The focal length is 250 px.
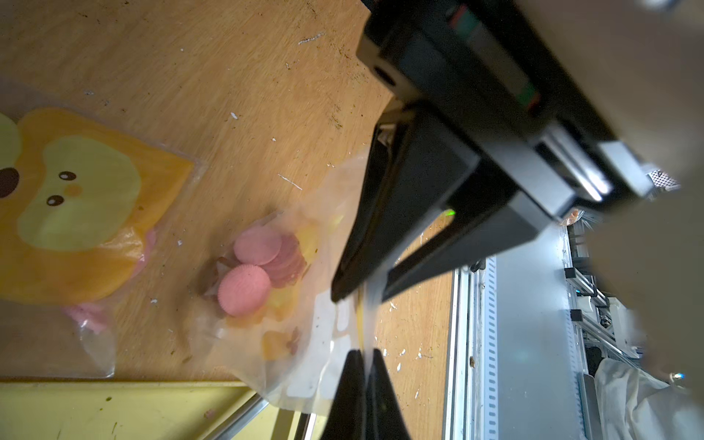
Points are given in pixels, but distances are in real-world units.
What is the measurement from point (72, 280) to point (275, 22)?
343mm

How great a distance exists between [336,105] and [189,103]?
185 millimetres

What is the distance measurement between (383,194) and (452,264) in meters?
0.038

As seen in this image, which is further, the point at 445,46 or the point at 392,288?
the point at 392,288

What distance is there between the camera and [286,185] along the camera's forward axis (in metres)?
0.288

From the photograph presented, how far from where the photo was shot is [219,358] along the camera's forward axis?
213 mm

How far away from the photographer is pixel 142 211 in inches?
7.34

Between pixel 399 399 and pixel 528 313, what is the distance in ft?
1.375

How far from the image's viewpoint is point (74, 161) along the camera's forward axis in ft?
0.566

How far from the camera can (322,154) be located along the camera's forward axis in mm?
328

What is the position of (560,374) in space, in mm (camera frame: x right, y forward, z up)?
(483, 596, -344)

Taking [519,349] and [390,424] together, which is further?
[519,349]

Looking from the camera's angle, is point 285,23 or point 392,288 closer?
point 392,288

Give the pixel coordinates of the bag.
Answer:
(319,335)

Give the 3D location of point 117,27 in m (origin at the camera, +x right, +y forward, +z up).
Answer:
(-0.220, 0.223, 0.165)

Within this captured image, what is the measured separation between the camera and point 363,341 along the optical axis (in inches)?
3.70

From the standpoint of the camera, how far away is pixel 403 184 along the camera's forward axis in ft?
0.255

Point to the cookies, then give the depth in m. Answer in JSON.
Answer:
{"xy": [252, 267], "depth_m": 0.228}

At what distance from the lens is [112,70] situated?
0.214 m
